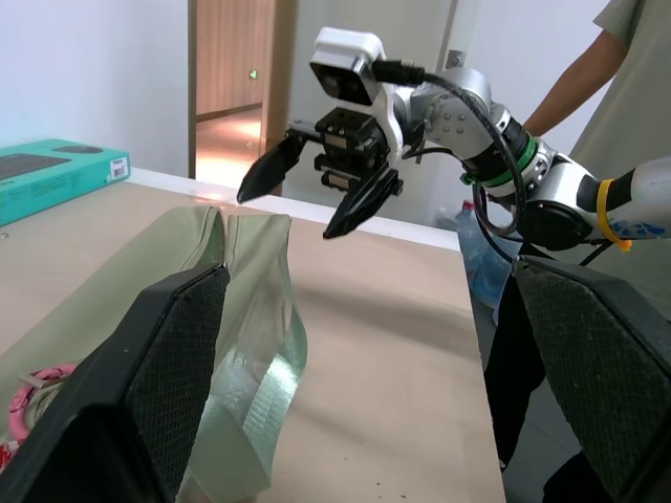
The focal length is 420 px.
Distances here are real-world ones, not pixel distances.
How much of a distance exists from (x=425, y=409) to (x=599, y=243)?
8.64 inches

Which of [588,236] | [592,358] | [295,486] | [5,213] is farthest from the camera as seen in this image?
[5,213]

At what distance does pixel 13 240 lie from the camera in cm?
50.8

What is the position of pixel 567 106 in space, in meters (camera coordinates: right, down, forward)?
(0.466, -0.293, 0.827)

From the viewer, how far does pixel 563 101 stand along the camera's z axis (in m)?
0.826

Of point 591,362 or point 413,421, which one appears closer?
point 591,362

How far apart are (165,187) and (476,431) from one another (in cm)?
67.7

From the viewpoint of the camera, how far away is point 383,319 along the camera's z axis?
45.6 cm

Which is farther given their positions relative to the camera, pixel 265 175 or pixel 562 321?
pixel 265 175

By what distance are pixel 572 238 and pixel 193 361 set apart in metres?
0.381

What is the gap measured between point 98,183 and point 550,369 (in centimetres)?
78.1

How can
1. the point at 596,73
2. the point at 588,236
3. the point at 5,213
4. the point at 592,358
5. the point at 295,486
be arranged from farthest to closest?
the point at 596,73, the point at 5,213, the point at 588,236, the point at 295,486, the point at 592,358

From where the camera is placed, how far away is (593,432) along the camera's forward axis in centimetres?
7.1

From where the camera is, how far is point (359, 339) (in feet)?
1.377

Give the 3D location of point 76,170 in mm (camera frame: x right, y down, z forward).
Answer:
(-412, -128, 642)

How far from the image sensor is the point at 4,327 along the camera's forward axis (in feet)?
1.163

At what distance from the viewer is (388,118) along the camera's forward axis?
0.981 ft

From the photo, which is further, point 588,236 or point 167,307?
point 588,236

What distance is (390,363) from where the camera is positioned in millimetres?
393

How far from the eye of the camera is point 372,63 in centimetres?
27.0

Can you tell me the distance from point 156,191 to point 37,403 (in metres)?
0.555

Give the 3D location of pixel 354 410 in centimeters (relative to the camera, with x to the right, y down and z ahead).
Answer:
(1.4, 13.0, 33.4)

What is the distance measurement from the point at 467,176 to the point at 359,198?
0.145 m
